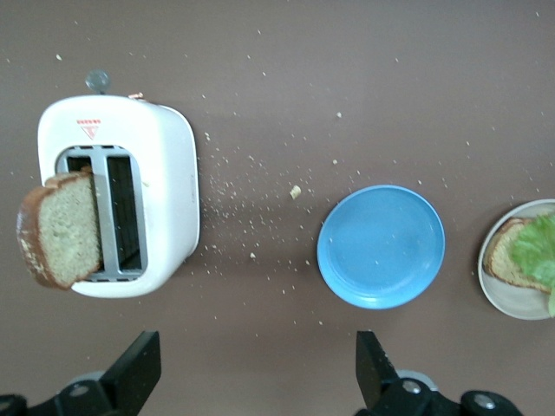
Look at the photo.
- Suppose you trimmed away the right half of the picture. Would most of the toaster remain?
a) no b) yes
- b
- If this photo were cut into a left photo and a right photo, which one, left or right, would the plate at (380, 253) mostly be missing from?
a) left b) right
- a
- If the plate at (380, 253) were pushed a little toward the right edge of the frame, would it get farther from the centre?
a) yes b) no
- a
